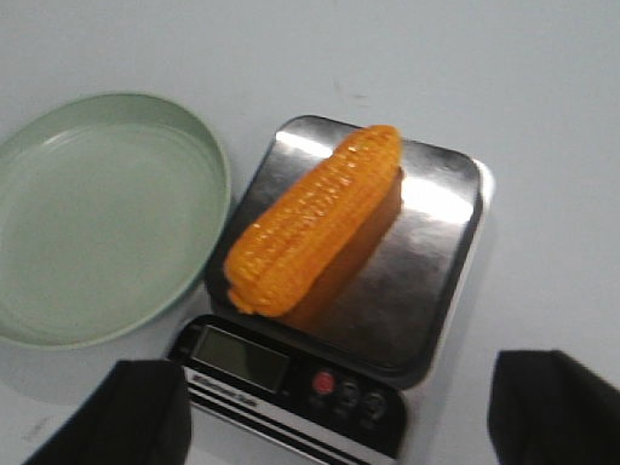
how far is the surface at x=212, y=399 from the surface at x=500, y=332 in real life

16.9 centimetres

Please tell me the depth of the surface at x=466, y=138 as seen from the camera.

41.6 centimetres

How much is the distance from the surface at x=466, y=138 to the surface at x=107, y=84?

29.7 centimetres

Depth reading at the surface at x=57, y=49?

53.7 centimetres

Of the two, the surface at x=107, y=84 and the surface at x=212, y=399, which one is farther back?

the surface at x=107, y=84

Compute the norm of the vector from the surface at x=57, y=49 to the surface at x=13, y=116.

7.7 centimetres

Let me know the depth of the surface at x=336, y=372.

32.7 centimetres

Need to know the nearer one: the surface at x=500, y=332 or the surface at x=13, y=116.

the surface at x=500, y=332

